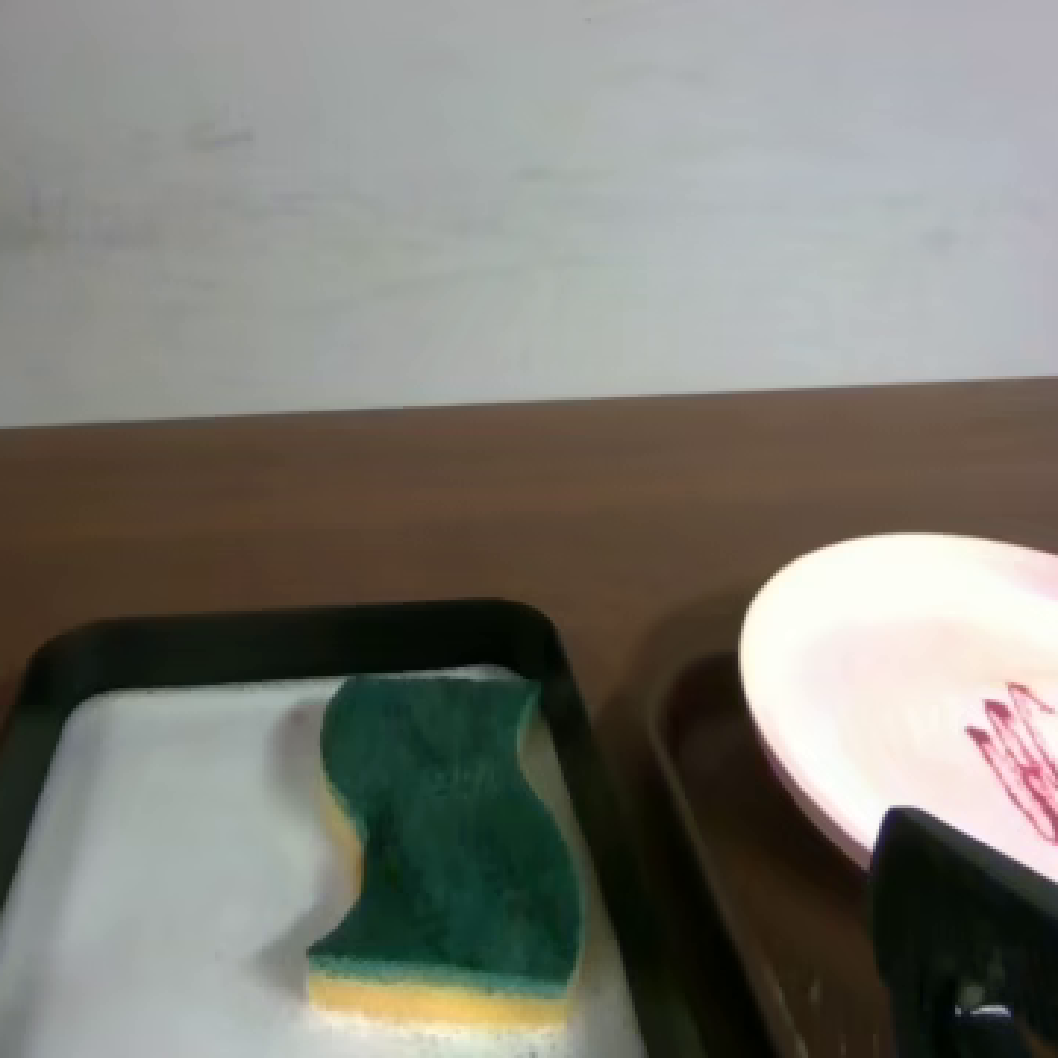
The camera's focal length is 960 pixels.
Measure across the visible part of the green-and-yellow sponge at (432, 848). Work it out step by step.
Physical size ≈ 6.3 cm
Edge pixels: (348, 844), (568, 856)
Size in the image = sqrt((568 - 348)^2 + (856 - 844)^2) = 220 px
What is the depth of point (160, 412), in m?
0.626
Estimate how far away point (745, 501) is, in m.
0.514
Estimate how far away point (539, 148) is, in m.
0.564
